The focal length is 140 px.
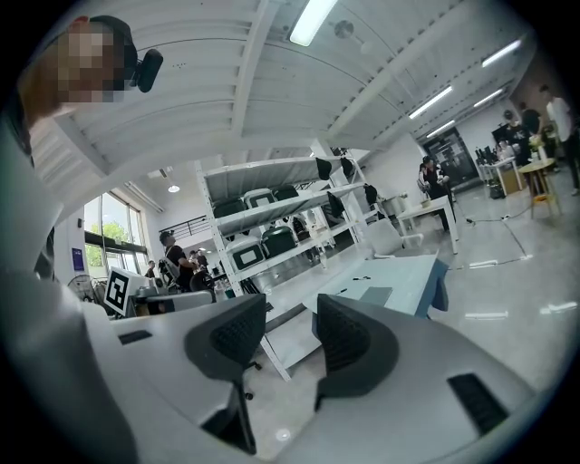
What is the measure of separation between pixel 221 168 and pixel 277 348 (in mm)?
1710

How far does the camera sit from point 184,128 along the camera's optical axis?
1265 millimetres

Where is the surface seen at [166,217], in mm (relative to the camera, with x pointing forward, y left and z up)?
(4683, 5388, 498)

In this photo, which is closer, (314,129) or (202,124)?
(202,124)

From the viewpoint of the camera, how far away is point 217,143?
1622 millimetres

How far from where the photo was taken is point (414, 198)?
3.579 meters

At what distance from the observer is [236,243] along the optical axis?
1.075 metres

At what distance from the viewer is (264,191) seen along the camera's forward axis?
51.41 inches

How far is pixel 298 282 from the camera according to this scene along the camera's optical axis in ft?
4.613

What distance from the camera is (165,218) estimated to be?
184.04 inches

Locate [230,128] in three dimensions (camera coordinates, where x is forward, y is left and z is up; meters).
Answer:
(1.647, 0.890, 1.473)

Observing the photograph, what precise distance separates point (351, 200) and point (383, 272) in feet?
5.305

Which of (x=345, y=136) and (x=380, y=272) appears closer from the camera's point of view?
(x=380, y=272)

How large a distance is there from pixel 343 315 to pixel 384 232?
1831mm

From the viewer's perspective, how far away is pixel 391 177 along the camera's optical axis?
4013 millimetres

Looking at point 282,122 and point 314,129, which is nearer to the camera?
point 282,122

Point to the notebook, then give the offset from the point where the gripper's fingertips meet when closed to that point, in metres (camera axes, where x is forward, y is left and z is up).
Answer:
(374, 296), offset (0.523, -0.458, -0.316)

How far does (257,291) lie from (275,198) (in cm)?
161.0
